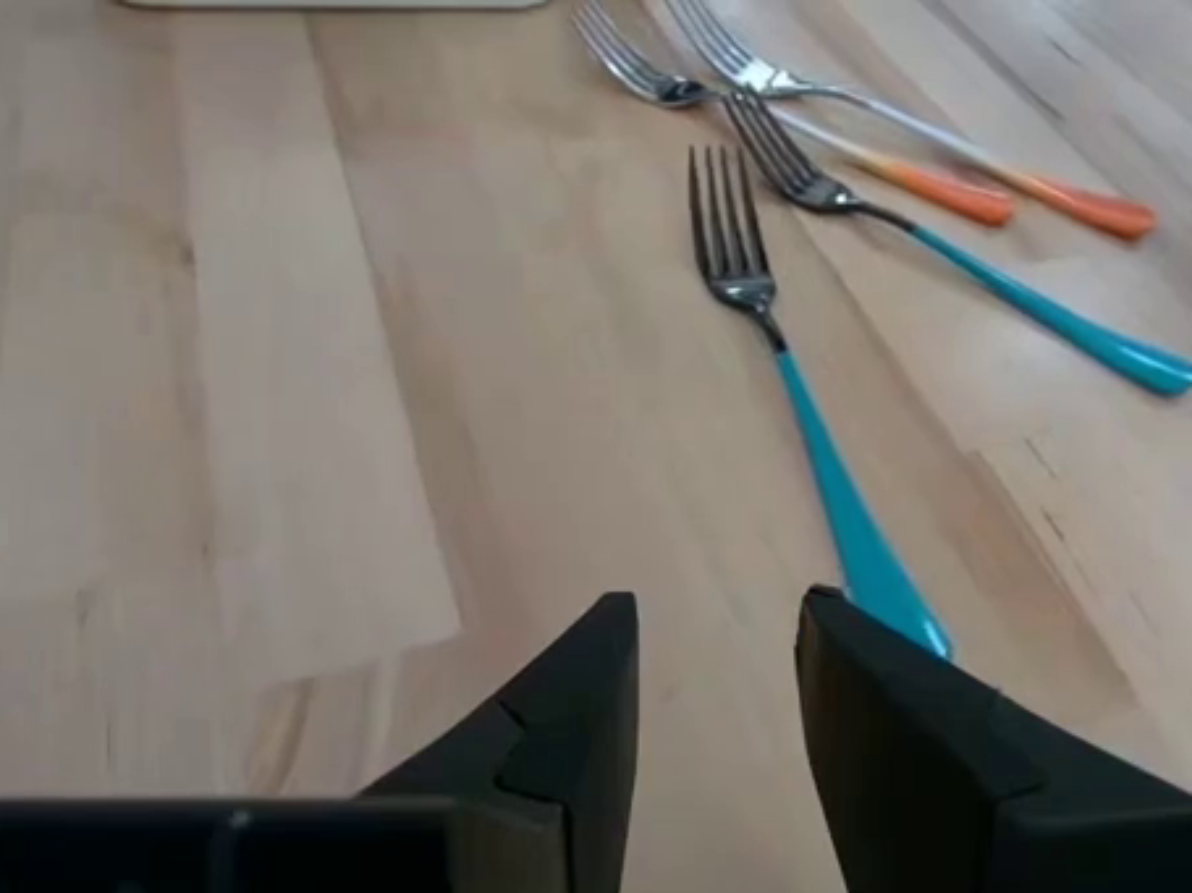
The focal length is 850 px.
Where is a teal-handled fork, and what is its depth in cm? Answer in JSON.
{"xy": [1161, 370], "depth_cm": 25.3}
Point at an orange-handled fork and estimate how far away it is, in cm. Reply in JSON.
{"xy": [1114, 213], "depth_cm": 30.3}
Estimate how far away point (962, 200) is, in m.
0.296
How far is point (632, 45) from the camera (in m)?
0.342
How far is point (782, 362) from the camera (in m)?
0.238
